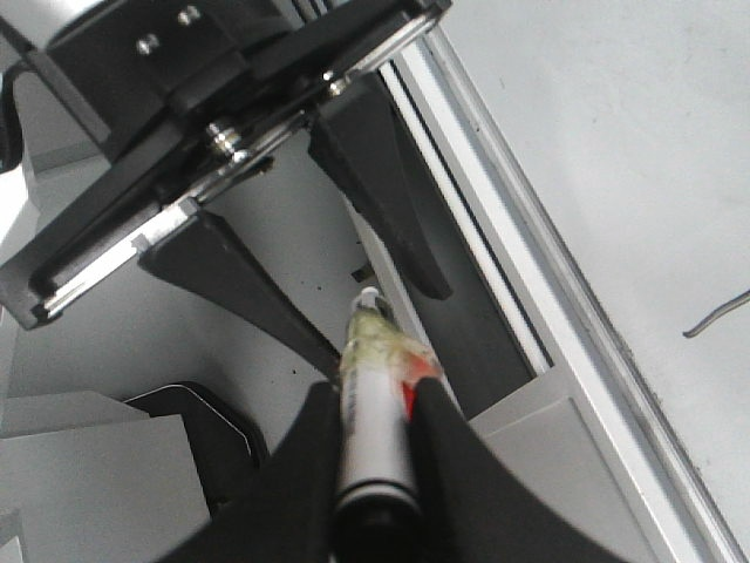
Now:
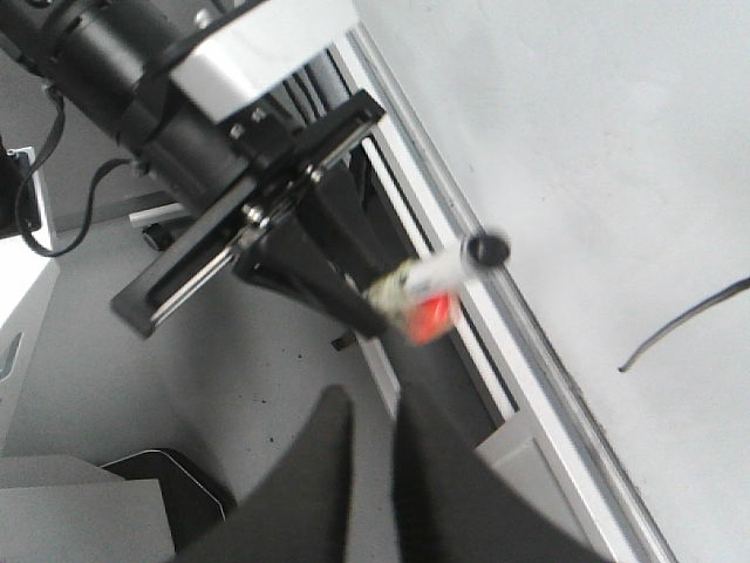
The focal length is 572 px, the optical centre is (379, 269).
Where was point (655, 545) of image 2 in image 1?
[715, 533]
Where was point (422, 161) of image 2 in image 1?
[442, 76]
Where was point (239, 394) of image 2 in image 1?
hidden
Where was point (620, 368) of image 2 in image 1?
[685, 333]
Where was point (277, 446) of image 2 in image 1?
[300, 377]
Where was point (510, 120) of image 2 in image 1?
[554, 17]
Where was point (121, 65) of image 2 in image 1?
out of view
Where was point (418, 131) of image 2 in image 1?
[437, 39]
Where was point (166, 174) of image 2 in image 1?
moved
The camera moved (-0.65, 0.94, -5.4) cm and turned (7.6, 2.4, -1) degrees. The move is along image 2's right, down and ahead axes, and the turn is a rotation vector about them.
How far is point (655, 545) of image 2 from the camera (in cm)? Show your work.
In image 1: (715, 533)
Lens distortion: small
Without the rotation = (715, 533) rotated by (-7.6, -2.4, 1) degrees = (701, 630)
Shift in y = 630 - 545 = 85 px
Pixels from centre = 630 - 269 = 361 px
Depth = (focal length * move down - pixels from centre * move ahead) / shift = (572 * 0.94 - 361 * (-5.4)) / 85 = (537.68 - (-1949.4)) / 85 = 2487.08 / 85 = 29.3 cm
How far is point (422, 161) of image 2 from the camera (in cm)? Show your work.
In image 1: (442, 76)
Lens distortion: small
Without the rotation = (442, 76) rotated by (-7.6, -2.4, 1) degrees = (419, 159)
Shift in x = 419 - 422 = -3 px, too small to triangulate
Estimated depth ~ 43.2 cm
